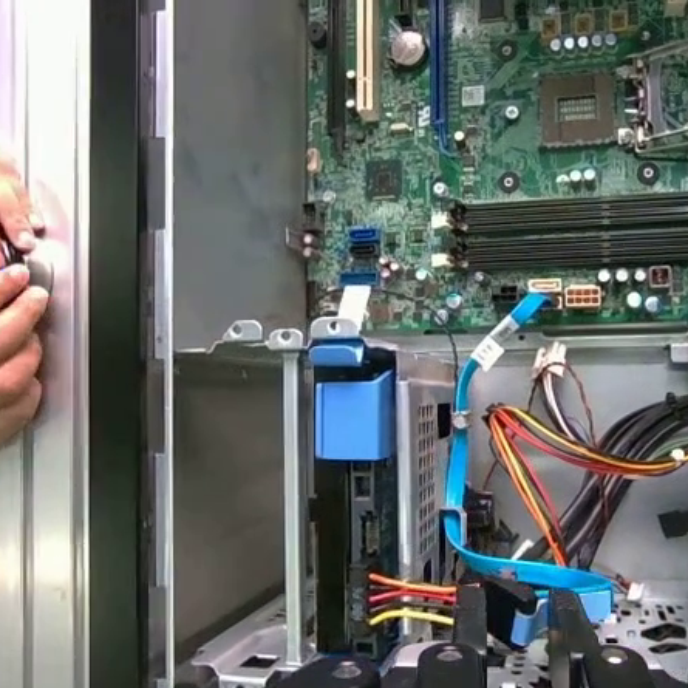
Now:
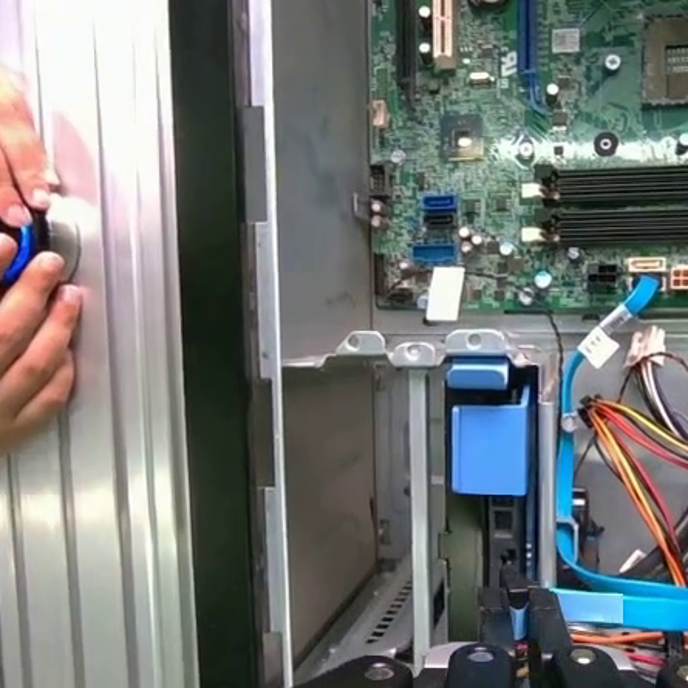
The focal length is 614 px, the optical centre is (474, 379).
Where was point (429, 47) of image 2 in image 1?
[353, 102]
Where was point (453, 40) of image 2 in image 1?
[375, 97]
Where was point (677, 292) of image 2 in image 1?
[574, 310]
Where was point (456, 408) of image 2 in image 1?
[320, 385]
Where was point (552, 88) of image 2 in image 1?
[459, 135]
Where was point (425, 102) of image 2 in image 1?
[354, 150]
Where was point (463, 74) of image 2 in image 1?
[385, 126]
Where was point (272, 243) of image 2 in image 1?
[168, 244]
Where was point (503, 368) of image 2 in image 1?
[357, 349]
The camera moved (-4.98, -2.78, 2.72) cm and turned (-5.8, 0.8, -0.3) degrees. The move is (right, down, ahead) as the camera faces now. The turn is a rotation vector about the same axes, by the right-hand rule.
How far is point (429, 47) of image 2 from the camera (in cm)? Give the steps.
In image 1: (353, 102)
Lens distortion: small
With the camera's turn undone = (353, 102) rotated by (5.8, -0.8, 0.3) degrees = (339, 22)
Disparity in x = 339 - 429 = -90 px
Pixels from centre = 339 - 474 = -135 px
Depth = (focal length * move right - pixels from centre * move ahead) / disparity = (614 * (-4.98) - (-135) * 2.72) / (-90) = (-3057.72 - (-367.2)) / (-90) = -2690.52 / (-90) = 29.9 cm
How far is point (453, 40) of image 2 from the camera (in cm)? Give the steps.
In image 1: (375, 97)
Lens distortion: small
With the camera's turn undone = (375, 97) rotated by (5.8, -0.8, 0.3) degrees = (362, 16)
Disparity in x = 362 - 453 = -91 px
Pixels from centre = 362 - 474 = -112 px
Depth = (focal length * move right - pixels from centre * move ahead) / disparity = (614 * (-4.98) - (-112) * 2.72) / (-91) = (-3057.72 - (-304.64)) / (-91) = -2753.08 / (-91) = 30.3 cm
